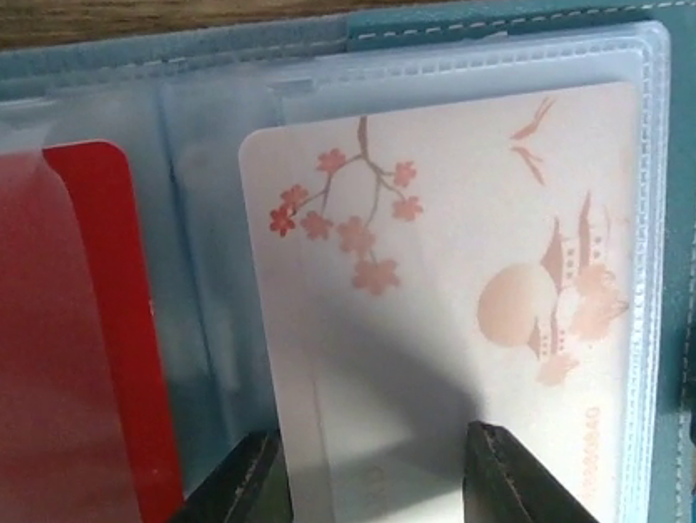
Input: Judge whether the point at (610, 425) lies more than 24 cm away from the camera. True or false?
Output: False.
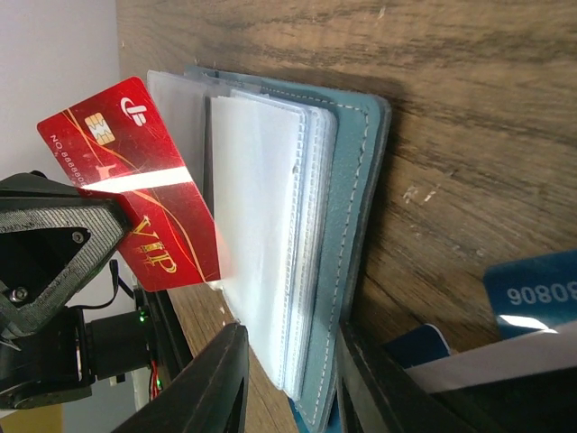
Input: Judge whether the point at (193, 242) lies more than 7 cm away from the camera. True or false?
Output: True.
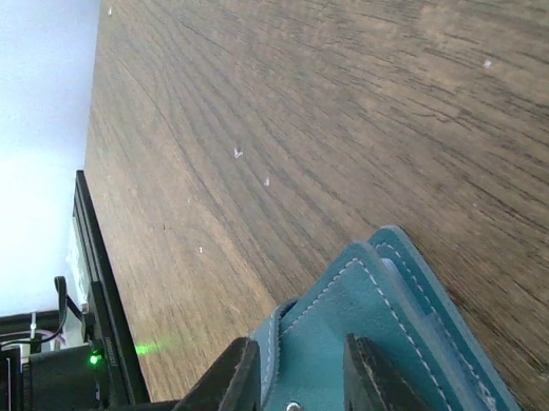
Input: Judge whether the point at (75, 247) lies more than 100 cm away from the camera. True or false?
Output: False.
